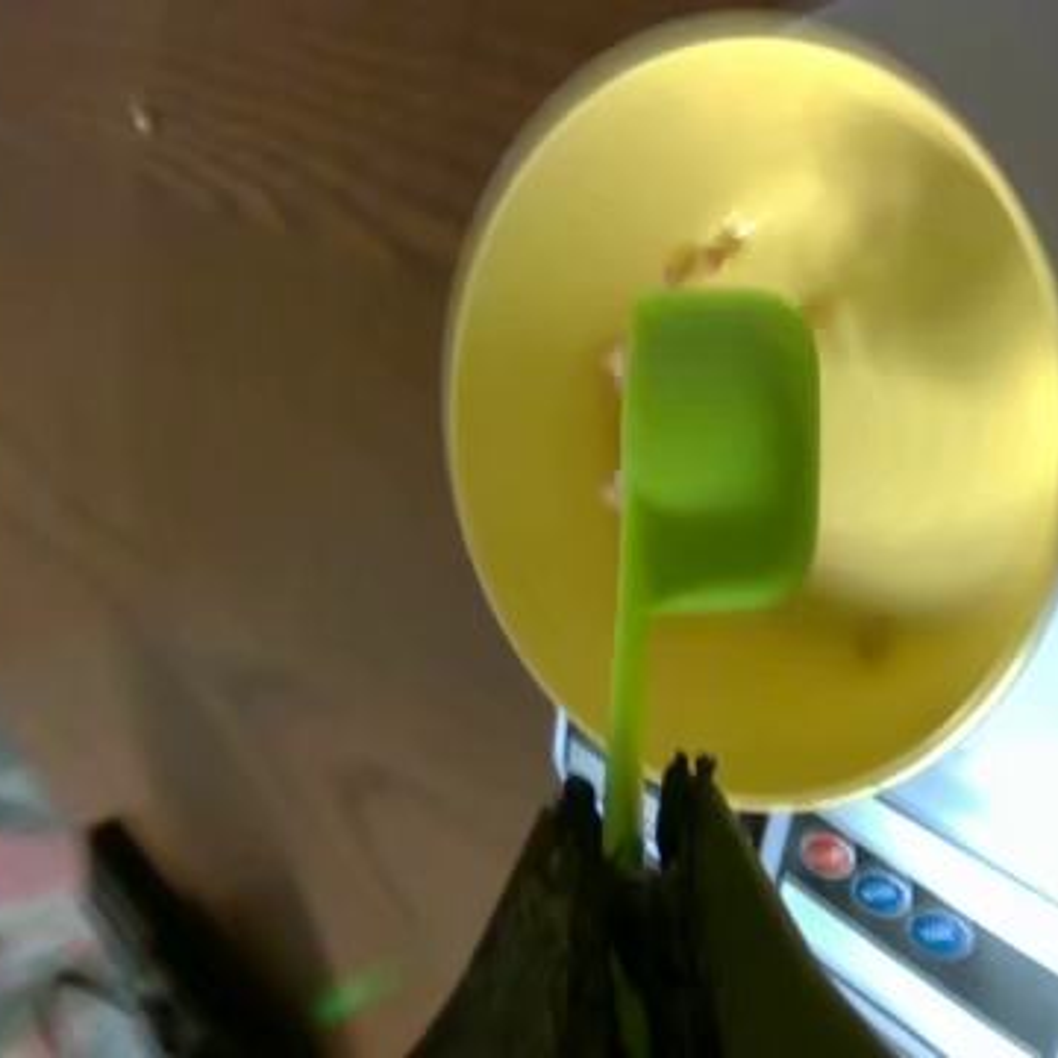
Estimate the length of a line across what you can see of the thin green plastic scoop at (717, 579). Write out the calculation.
Actual size ≈ 2.1 cm
Edges: (621, 576), (800, 583)
Size in pixels = √((800 - 621)² + (583 - 576)²) = 179 px
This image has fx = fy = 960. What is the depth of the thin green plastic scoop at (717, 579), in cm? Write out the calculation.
Depth = focal length · actual size / size in pixels = 960 · 2.1 / 179 = 11.3 cm
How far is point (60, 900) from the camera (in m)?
1.006
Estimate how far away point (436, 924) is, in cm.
36.4
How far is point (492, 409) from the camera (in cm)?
19.0
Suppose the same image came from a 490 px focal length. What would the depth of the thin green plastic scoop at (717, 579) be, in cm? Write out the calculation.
Depth = focal length · actual size / size in pixels = 490 · 2.1 / 179 = 5.7 cm
